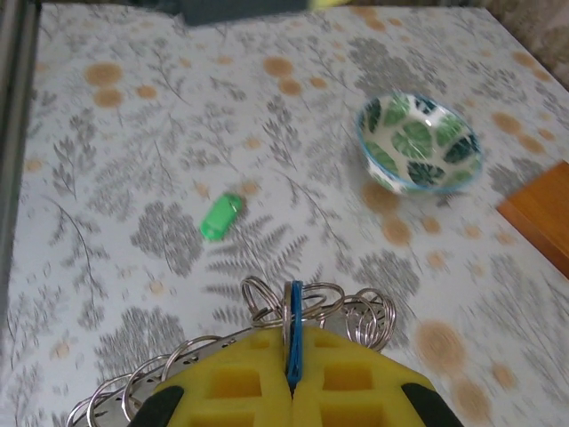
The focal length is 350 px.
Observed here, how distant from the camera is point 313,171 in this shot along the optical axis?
1.163ft

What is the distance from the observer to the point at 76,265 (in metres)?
0.267

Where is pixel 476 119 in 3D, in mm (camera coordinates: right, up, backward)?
(244, 120, -442)

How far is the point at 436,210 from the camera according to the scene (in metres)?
0.352

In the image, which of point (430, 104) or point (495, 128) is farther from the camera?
point (495, 128)

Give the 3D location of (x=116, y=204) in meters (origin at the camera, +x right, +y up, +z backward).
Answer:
(-0.149, 0.008, -0.300)

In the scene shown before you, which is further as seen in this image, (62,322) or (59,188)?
(59,188)

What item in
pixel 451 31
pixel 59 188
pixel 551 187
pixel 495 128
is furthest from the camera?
pixel 451 31

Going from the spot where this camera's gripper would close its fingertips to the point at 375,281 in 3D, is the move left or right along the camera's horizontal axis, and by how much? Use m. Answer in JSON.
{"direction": "right", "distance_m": 0.075}

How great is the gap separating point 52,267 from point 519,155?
0.501 meters

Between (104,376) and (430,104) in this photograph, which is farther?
(430,104)

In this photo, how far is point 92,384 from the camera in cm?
22.7

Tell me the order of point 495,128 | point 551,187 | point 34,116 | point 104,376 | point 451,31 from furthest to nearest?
point 451,31
point 495,128
point 551,187
point 34,116
point 104,376

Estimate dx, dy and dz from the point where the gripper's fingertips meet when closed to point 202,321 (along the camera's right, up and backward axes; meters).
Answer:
(-0.065, -0.046, -0.166)

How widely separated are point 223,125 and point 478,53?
1.407 ft

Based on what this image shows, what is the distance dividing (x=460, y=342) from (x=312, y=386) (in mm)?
269

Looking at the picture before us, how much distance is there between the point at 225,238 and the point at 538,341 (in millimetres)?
281

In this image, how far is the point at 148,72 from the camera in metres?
0.396

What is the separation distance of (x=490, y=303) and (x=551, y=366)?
0.207 feet

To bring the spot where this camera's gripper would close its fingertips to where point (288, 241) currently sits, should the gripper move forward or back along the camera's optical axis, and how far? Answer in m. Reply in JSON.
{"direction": "forward", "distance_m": 0.214}

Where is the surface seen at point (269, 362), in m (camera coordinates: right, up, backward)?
(-0.004, -0.031, -0.071)

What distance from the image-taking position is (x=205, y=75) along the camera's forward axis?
0.408 metres

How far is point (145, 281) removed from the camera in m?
0.269

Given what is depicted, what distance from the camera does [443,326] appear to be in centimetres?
28.7

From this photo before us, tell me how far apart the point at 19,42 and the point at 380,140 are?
16.86 inches

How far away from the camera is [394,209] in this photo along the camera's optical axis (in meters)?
0.344

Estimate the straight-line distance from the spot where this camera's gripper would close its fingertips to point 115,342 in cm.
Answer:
20.1
